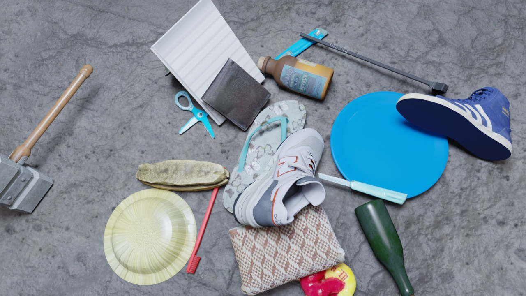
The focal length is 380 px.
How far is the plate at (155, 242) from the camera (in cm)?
71.9
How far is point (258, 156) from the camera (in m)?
0.722
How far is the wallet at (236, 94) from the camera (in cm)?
76.0
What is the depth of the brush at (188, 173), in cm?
74.6
